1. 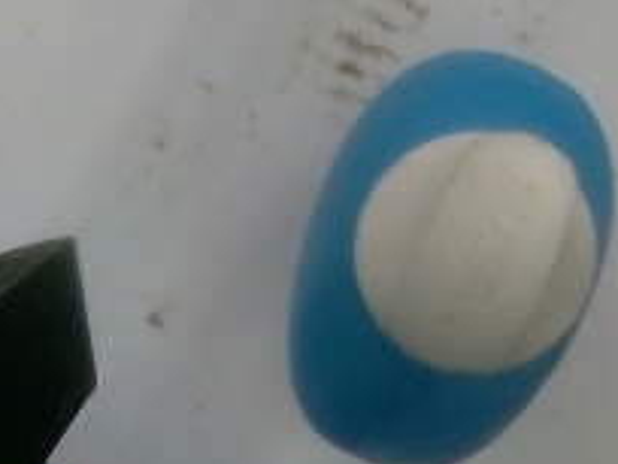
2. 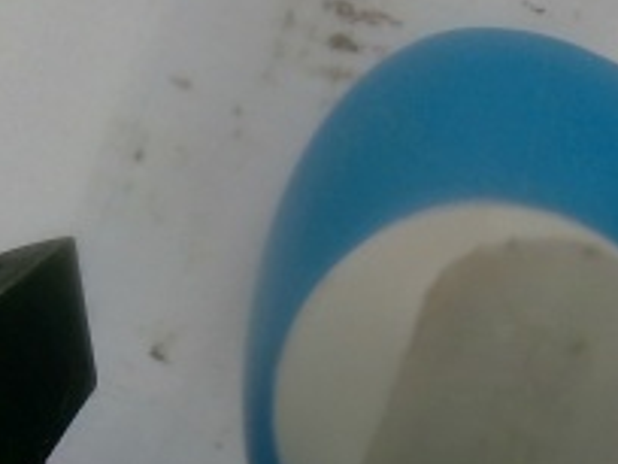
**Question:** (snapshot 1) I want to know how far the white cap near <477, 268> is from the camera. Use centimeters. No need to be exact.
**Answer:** about 8 centimeters

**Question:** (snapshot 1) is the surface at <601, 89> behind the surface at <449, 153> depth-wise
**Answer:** yes

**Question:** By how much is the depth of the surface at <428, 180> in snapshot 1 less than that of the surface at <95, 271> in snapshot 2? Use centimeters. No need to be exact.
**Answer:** 17 centimeters

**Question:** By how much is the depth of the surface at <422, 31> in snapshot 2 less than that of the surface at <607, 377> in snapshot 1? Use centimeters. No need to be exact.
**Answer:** 4 centimeters

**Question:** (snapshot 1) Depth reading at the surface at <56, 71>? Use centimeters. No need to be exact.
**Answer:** about 29 centimeters

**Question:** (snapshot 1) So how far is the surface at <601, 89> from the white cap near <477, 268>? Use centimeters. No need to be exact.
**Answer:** about 21 centimeters

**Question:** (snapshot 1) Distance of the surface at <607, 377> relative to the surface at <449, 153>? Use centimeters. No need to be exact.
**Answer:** about 22 centimeters

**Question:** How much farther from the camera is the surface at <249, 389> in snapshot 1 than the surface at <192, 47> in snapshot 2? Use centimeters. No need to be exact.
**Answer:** 4 centimeters

